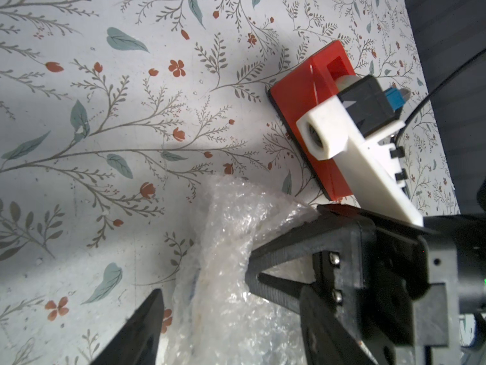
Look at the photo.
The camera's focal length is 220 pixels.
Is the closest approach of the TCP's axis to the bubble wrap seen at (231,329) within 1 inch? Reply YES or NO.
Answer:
NO.
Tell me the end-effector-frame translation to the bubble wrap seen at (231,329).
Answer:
Right by 0.1 centimetres, down by 4.7 centimetres and forward by 1.4 centimetres.
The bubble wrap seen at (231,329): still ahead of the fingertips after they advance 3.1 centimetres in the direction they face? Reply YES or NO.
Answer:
NO.
